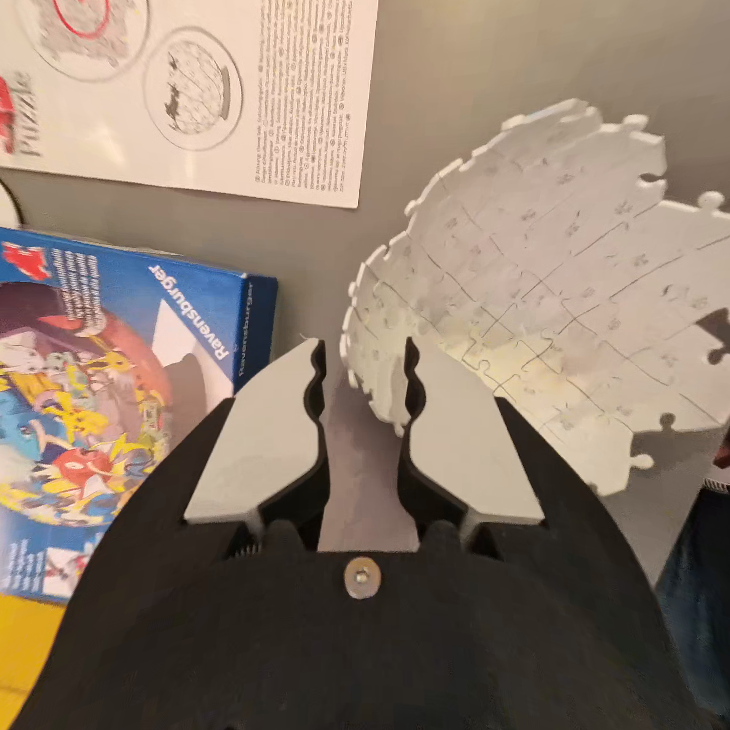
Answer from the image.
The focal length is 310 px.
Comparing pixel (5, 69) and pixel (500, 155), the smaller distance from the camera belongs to pixel (500, 155).
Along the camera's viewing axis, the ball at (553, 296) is 13.5cm out.
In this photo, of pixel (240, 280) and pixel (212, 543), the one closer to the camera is pixel (212, 543).
